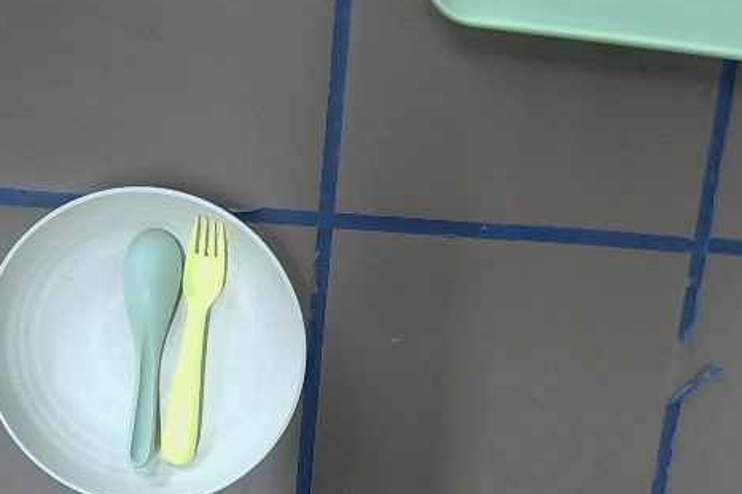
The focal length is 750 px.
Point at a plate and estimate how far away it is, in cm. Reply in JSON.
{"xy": [53, 348], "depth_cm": 47.6}
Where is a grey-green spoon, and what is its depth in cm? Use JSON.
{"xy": [145, 333], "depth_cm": 46.8}
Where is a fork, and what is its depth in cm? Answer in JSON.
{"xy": [188, 357], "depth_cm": 46.9}
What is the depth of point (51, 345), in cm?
47.6
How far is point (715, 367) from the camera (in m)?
0.486
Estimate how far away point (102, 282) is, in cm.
47.2
